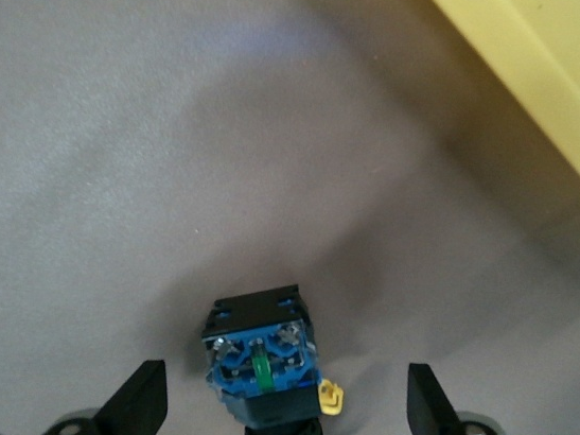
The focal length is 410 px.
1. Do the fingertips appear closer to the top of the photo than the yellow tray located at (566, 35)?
no
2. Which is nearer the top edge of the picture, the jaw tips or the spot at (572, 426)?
the jaw tips
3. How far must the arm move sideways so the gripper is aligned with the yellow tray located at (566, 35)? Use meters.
right 0.094
